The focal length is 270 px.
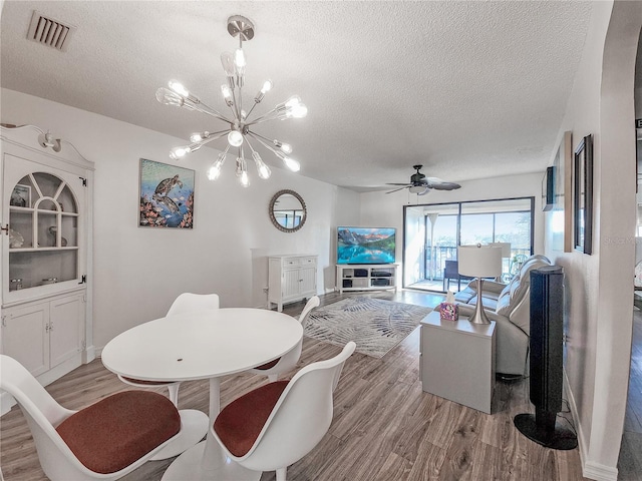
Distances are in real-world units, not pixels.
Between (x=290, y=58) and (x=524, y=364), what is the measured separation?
9.82 feet

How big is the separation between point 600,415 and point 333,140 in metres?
3.17

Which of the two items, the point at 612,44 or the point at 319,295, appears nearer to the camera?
the point at 612,44

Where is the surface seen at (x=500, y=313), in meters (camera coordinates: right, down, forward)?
(1.60, 0.65, 2.37)

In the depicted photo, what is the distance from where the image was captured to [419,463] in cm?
147

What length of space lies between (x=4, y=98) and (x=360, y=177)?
15.1ft

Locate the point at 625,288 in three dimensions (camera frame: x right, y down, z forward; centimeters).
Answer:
(141, 22, 123)

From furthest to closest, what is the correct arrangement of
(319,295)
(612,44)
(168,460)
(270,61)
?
(319,295) > (270,61) > (168,460) > (612,44)

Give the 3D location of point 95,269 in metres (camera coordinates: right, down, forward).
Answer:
(-2.25, 0.29, 2.66)

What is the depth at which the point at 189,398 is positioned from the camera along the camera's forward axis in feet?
6.79

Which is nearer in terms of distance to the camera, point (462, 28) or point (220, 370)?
point (220, 370)

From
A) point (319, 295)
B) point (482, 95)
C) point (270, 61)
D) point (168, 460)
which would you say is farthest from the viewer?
point (319, 295)

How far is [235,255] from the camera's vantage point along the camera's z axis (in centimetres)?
400

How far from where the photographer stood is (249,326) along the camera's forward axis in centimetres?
161

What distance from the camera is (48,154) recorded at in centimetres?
214

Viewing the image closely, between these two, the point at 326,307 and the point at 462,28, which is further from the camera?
the point at 326,307

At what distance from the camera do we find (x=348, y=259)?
20.1 ft

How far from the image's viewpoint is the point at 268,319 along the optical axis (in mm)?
1752

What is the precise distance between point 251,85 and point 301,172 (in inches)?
114

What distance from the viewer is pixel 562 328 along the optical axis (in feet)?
5.33

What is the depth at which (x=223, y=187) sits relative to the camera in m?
3.78

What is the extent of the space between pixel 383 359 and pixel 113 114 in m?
3.67

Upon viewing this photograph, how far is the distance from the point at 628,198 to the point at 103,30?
2943 millimetres
